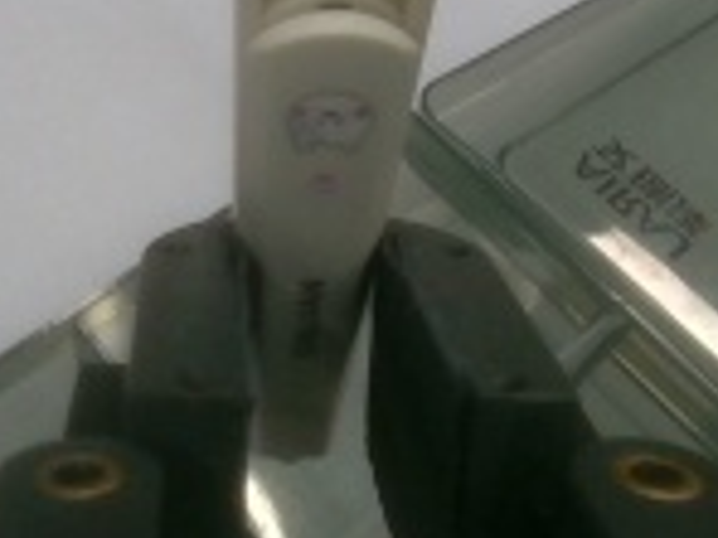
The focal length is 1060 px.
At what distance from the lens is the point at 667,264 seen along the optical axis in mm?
208

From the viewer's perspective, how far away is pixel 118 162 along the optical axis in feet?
0.68

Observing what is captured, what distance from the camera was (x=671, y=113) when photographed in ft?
0.74

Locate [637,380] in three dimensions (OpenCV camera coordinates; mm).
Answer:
(44, 18, 178)

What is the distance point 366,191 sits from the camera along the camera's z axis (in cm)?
8.1

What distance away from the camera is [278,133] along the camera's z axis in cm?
7.7

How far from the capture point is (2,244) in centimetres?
19.3

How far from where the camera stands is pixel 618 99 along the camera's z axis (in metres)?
0.22

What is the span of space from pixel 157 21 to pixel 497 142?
8.0 cm

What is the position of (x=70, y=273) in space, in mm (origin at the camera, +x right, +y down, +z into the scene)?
(-55, 1, 193)

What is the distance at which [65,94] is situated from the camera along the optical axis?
213 millimetres

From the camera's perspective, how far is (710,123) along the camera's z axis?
0.23m

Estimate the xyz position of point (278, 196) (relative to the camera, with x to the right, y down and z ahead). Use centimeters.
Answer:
(-0.6, -0.6, 8.1)
